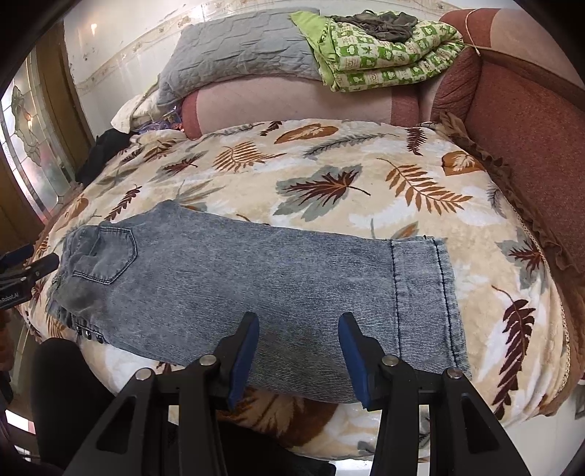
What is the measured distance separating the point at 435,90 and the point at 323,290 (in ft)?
2.319

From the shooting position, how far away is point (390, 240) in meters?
0.241

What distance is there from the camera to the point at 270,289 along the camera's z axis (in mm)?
220

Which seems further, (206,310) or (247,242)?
(247,242)

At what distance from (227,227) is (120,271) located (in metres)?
0.177

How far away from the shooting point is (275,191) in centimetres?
35.2

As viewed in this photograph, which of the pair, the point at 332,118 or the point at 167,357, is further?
the point at 332,118

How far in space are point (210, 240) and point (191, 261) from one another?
38 millimetres

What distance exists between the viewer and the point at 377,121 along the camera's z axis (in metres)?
0.553

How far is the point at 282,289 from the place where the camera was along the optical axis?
219mm

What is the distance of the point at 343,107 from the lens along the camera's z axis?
537 millimetres

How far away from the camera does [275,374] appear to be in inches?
6.56

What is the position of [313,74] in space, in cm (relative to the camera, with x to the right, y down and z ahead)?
(4.8, -51.9, 47.6)

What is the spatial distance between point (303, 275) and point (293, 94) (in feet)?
1.944

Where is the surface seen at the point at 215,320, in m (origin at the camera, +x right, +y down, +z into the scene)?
(-0.078, 0.060, 0.202)

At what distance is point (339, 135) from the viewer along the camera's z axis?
484 millimetres

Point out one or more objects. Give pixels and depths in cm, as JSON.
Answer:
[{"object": "leaf-print blanket", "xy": [365, 161], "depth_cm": 38.1}]

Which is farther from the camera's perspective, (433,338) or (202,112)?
(202,112)
